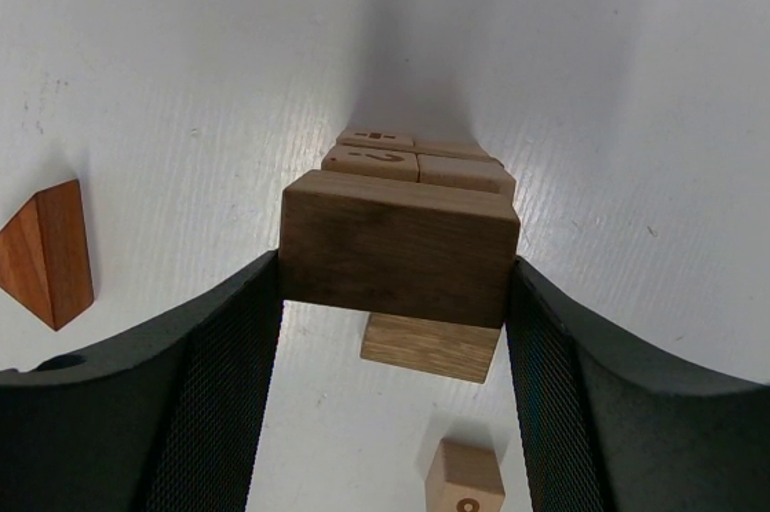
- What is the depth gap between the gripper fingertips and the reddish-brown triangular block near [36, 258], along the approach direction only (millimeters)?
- 34 mm.
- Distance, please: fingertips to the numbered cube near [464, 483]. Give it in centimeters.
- 15.3 cm.
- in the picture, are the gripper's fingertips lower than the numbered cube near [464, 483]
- No.
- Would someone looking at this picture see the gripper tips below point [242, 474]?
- No.
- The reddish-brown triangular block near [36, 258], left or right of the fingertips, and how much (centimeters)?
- 14.6 cm to the left.
